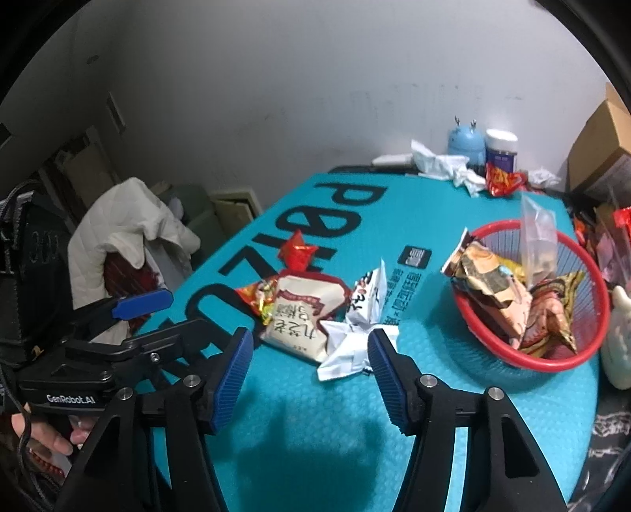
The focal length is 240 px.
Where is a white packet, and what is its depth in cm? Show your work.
Location: (371, 288)
Edges: (353, 288), (385, 296)
Size in pixels = √((385 - 353)² + (296 - 288)²) = 33 px
Actual size ≈ 3.2 cm
Depth = focal length × actual size / size in pixels = 240 × 3.2 / 33 = 23.3 cm
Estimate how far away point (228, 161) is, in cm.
91.0
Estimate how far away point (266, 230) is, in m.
0.450
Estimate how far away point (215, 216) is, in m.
1.158
